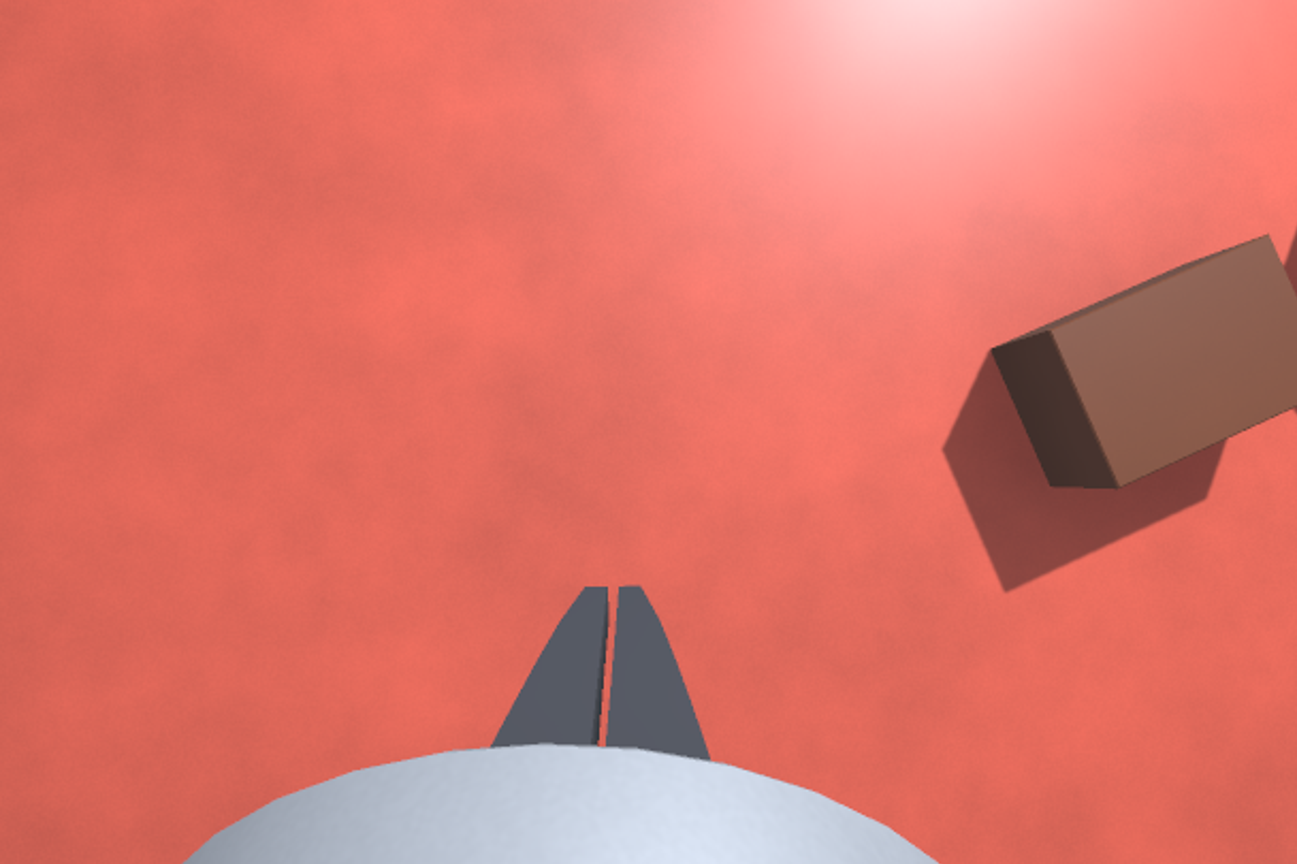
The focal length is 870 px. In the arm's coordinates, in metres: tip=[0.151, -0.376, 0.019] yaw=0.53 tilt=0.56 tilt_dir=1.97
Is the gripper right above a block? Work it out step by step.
Block: at (1163, 368)
Where the gripper would land: (611, 542)
Error right in the image ≈ 0.146 m
Error up in the image ≈ 0.045 m
Image right, in the arm's axes = (cos(yaw), sin(yaw)) = (cos(0.53), sin(0.53)) = (0.863, 0.506)
Image up, in the arm's axes = (-sin(yaw), cos(yaw)) = (-0.506, 0.863)
Move = error right · image right + error up · image up = 0.146 · (0.863, 0.506) + 0.045 · (-0.506, 0.863) = (0.103, 0.113) m
New position = tip + move = (0.151, -0.376) + (0.103, 0.113) = (0.254, -0.263) m
Distance to move = √(0.103² + 0.113²) = 0.153 m
Lined up (within 0.02 m)? 0.153 ≥ 0.02, so no
